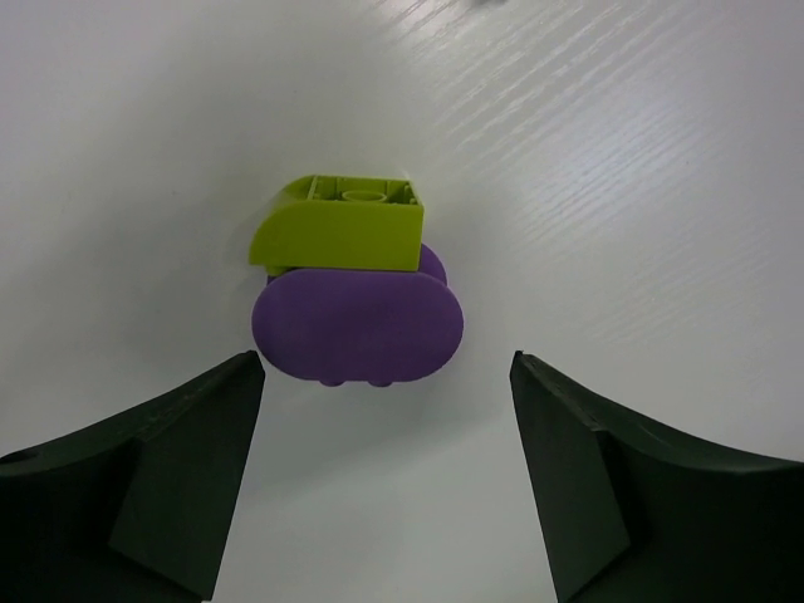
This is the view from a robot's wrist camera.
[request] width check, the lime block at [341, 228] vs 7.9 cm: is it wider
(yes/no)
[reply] No.
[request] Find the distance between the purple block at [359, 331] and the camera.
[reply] 14.8 cm.
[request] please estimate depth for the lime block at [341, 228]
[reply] 13.4 cm.
